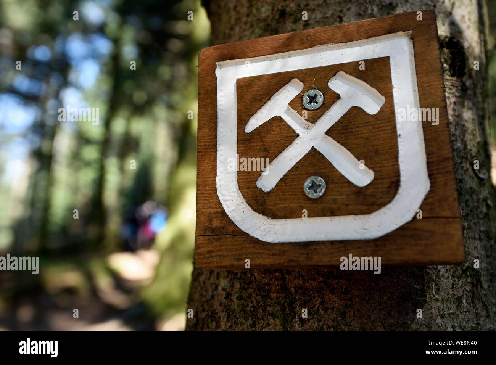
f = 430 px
The white painted shield outline @ <404, 131> to the wooden sign plaque @ <327, 143>, how far in millimetres? Answer in a sentence.
Answer: The actual distance between the white painted shield outline @ <404, 131> and the wooden sign plaque @ <327, 143> is close to 32 millimeters.
How far away from the viewer does point <400, 179> sit in millimetres? Answer in a sentence.
Answer: The estimated depth of point <400, 179> from the camera is 179 millimeters.
Judging from the image, how far is point <268, 154> from point <324, 93> in millimetres? Answer in a sentence.
Answer: Between point <268, 154> and point <324, 93>, the distance is 38 millimeters.
What's the depth to the wooden sign plaque in millimetres? Answer in a sentence.
Answer: The wooden sign plaque is at a depth of 190 millimeters.
